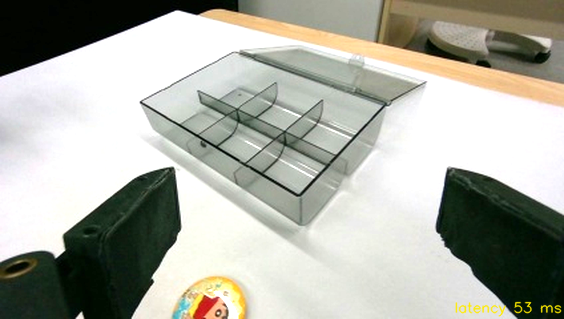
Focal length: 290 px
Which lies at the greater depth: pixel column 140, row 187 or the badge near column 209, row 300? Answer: The badge near column 209, row 300 is further.
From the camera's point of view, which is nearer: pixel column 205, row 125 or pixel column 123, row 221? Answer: It's pixel column 123, row 221.
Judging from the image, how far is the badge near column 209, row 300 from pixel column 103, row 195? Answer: They're about 0.141 m apart.
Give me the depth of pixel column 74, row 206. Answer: Roughly 0.234 m.
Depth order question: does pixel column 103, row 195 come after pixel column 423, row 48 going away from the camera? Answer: No
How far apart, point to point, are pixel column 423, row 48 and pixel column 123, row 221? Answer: Approximately 1.969 m.
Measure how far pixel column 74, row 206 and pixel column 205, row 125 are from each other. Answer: Roughly 0.132 m.
